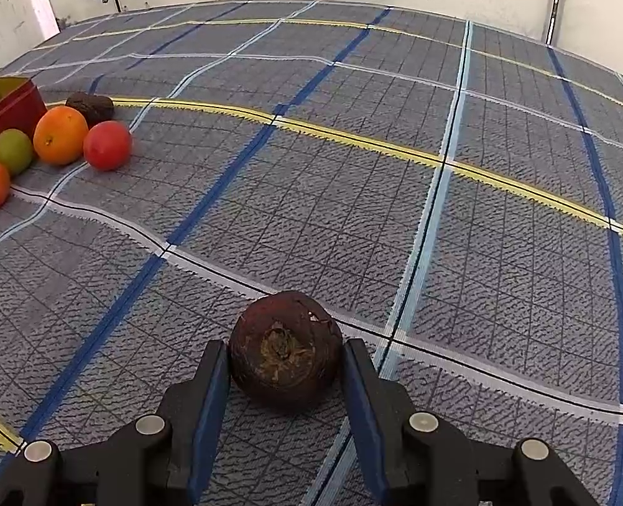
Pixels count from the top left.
Of the spot at (155,253) and the dark brown fruit seen at (285,357), which lies nearer to the camera?
The dark brown fruit seen at (285,357) sits closer.
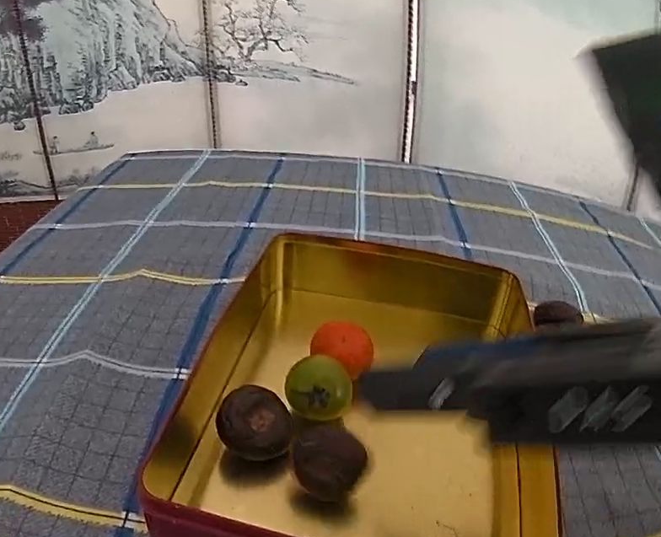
Of the spot at (571,233) and the tin seen at (530,507), which lies nearer to the camera?
The tin seen at (530,507) sits closer.
